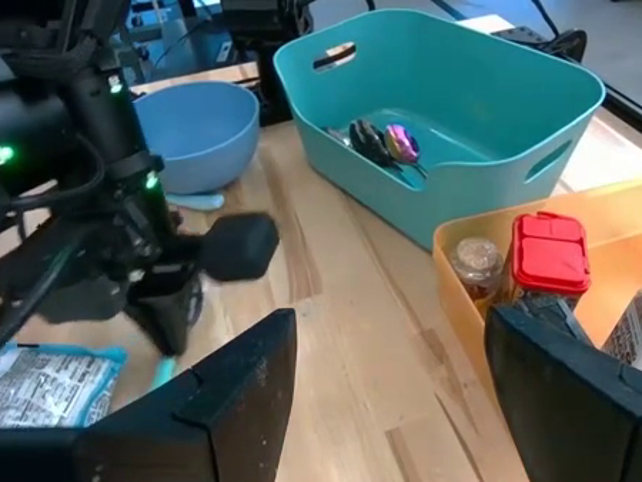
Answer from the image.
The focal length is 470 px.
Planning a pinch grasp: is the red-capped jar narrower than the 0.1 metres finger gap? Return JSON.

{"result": true}

